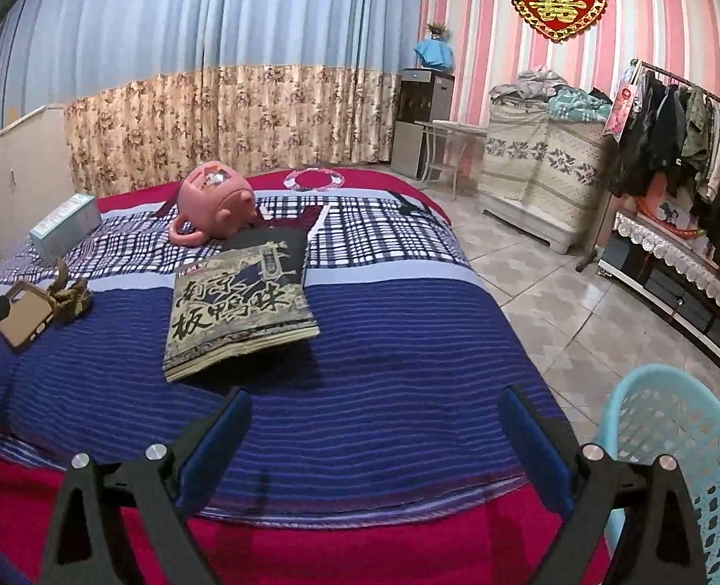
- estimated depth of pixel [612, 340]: 0.967 m
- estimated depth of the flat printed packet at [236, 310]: 0.176 m
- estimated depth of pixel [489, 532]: 0.099 m
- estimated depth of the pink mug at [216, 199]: 0.278 m
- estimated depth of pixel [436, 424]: 0.153 m
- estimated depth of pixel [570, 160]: 1.337 m
